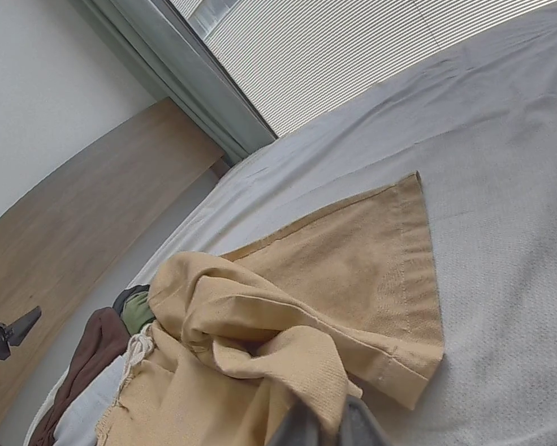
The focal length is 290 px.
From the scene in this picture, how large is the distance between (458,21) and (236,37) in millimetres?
847

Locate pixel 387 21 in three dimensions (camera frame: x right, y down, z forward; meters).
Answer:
(0.345, -0.694, 0.845)

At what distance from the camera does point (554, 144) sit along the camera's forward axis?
166 millimetres

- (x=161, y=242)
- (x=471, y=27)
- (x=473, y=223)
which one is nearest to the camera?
(x=473, y=223)

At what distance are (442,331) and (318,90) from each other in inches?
45.37

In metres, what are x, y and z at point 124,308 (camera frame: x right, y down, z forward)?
(-0.292, 0.154, 0.514)

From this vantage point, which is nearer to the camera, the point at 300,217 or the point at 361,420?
the point at 361,420

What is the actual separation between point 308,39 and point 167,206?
2.746ft

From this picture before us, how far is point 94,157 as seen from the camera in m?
1.050

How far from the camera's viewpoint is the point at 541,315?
3.89 inches

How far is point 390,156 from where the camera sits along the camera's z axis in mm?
347

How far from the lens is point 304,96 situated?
116.4 centimetres

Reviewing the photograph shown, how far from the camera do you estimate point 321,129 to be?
2.636 ft

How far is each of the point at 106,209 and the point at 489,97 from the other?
1.156 meters

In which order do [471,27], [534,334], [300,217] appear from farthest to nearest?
[471,27], [300,217], [534,334]

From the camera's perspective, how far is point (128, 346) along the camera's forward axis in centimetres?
38.7

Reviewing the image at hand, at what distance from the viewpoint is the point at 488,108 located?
10.78 inches

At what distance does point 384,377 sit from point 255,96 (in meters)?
1.325

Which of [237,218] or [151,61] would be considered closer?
[237,218]

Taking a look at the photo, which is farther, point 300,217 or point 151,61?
point 151,61

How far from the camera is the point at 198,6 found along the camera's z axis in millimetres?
1103

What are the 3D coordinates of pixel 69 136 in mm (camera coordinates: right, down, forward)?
(-831, -344, 1033)

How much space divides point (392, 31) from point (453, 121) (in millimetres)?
788
